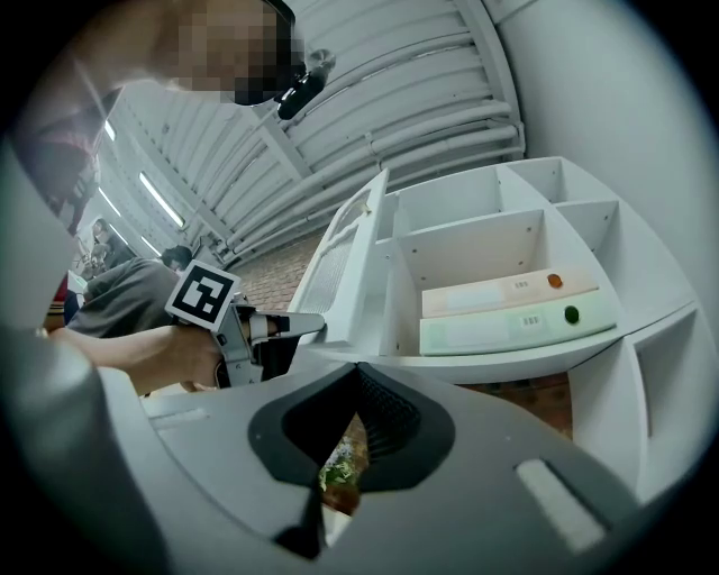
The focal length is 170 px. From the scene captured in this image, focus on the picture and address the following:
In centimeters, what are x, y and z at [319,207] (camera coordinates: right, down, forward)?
(-38.1, -70.5, 147.2)

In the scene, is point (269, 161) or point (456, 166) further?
point (269, 161)

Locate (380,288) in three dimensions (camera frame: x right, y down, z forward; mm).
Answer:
(73, 18, 629)

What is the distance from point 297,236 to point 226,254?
1.50m

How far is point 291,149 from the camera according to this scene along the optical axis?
1.29 metres

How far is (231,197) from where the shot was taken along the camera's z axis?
185.7 cm

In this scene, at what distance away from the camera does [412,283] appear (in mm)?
538

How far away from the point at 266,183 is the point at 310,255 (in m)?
1.21

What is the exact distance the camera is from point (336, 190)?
4.152 feet

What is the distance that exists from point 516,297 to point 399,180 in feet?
3.95

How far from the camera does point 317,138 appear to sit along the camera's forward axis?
1.25m

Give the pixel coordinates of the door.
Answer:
[351, 259]

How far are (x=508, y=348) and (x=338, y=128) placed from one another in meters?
1.77

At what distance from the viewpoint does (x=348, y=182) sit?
120.0 cm

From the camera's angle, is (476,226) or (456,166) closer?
(476,226)

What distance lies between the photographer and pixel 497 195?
518mm

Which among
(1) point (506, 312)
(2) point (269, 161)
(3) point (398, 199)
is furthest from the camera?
(2) point (269, 161)

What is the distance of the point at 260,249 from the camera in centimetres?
214.0
